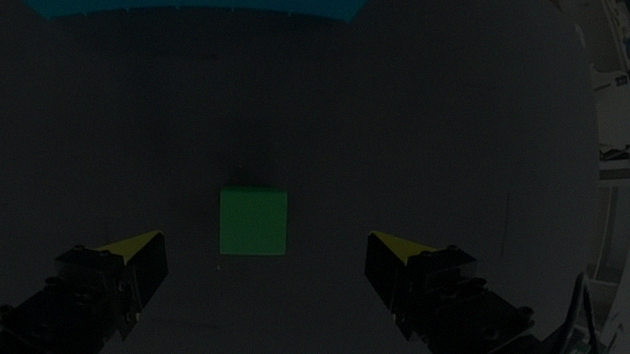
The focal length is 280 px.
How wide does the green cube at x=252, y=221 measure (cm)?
2.9 cm.
